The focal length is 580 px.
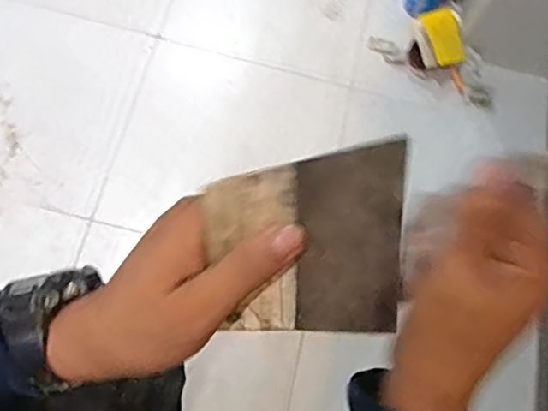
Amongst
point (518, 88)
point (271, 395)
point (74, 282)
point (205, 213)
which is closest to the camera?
point (205, 213)

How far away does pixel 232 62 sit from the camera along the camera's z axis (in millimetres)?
1844

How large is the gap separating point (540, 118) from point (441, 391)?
1.726 metres

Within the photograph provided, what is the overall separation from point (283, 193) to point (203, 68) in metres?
1.608

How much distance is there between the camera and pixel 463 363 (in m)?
0.286

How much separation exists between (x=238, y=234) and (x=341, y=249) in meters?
0.055

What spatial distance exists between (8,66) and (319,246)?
1.697 meters

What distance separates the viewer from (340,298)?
1.007ft

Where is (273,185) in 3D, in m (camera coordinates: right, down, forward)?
(0.000, -0.009, 0.274)

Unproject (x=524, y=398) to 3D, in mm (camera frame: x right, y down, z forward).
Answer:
(662, 511, 1528)

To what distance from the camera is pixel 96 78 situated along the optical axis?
173.4 cm

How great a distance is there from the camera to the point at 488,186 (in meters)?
0.297

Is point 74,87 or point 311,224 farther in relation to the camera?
point 74,87

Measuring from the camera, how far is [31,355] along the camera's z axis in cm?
29.8

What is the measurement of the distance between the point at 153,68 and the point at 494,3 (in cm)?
102.8

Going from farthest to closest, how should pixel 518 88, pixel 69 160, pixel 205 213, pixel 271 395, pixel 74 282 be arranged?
pixel 518 88, pixel 69 160, pixel 271 395, pixel 74 282, pixel 205 213

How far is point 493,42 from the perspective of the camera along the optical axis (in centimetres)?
175.8

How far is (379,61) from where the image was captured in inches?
72.88

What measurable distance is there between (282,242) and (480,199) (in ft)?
0.348

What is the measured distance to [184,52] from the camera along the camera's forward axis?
1844mm

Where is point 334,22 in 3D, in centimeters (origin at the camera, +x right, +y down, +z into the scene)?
(19.5, -58.9, 187.2)

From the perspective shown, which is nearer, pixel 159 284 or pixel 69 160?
pixel 159 284

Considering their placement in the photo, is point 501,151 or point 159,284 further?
point 501,151
